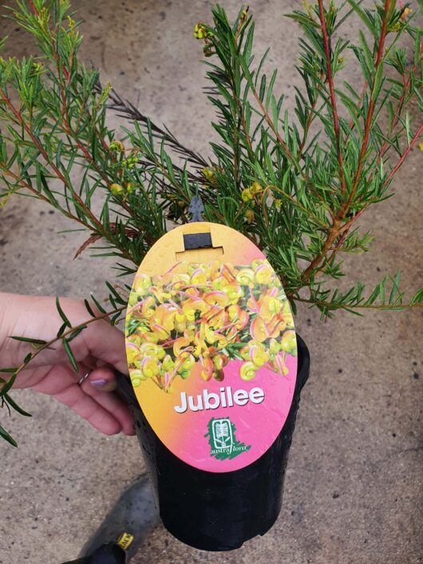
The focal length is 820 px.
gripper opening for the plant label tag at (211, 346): 9.4 cm
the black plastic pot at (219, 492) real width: 12.9 cm
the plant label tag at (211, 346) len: 13.8 cm
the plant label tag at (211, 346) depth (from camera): 45.3 cm
